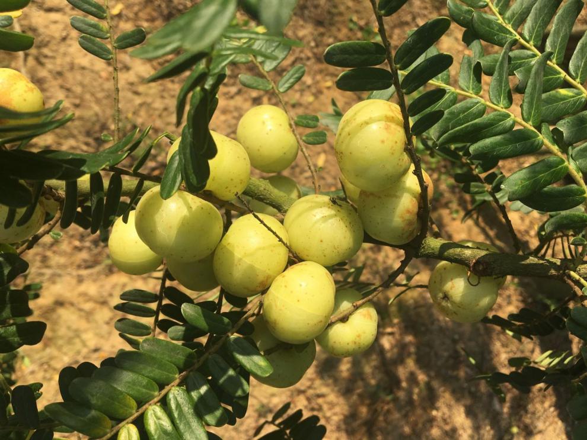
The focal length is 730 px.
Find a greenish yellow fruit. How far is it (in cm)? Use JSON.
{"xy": [372, 145], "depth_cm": 18.8}
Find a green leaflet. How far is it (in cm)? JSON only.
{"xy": [479, 129], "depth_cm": 19.2}
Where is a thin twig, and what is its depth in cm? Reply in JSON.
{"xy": [291, 125], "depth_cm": 23.9}
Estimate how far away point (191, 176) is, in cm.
16.1
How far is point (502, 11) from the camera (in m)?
0.214
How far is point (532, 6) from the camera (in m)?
0.212
